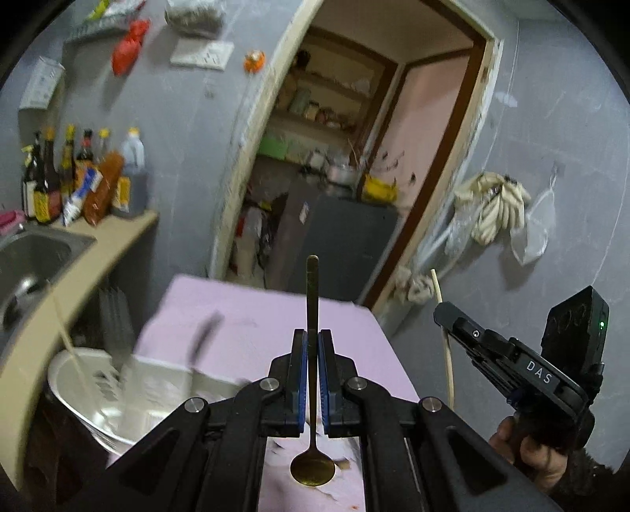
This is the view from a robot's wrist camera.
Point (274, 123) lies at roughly 1.65 meters from the camera.
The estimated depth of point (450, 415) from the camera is 0.06 meters.
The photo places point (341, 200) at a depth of 1.12 meters.
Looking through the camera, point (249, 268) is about 1.82 meters away.
